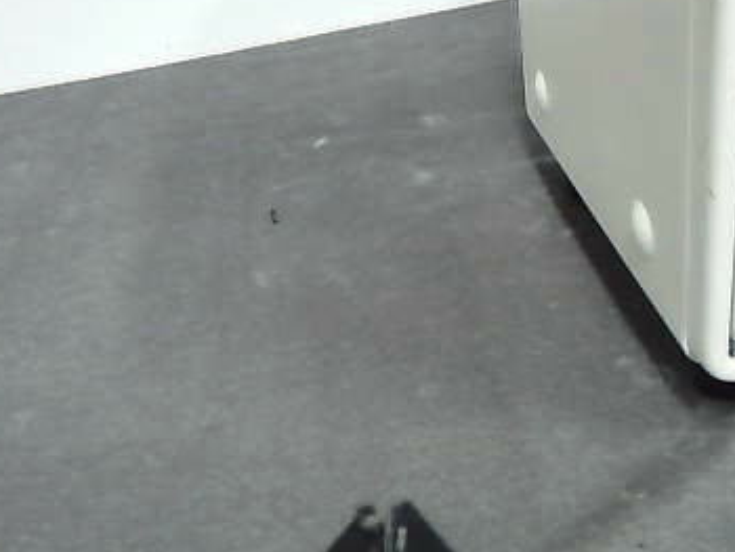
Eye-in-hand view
### hey which is further back, pixel (87,112) or pixel (463,311)
A: pixel (87,112)
B: pixel (463,311)
A

### hey which is further back, pixel (687,527) or pixel (555,206)
A: pixel (555,206)
B: pixel (687,527)
A

### Please report the distance between the lens and pixel (30,523).
A: 0.202m
B: 0.473m
C: 0.309m
D: 0.725m
C

### What's the range from the camera to pixel (32,460)?
A: 0.581m
B: 0.337m
C: 0.114m
D: 0.196m
B

### Tell me how far into the scene pixel (647,395) sits, measured from the camera.
A: 0.209m
B: 0.311m
B

### If I drew a straight line from pixel (87,112) to pixel (687,527), how long would it be?
A: 1.479m
B: 0.295m
C: 0.864m
D: 0.505m
D

### How much distance lies between pixel (555,206) and pixel (32,460), point to point?
A: 0.243m
B: 0.129m
A

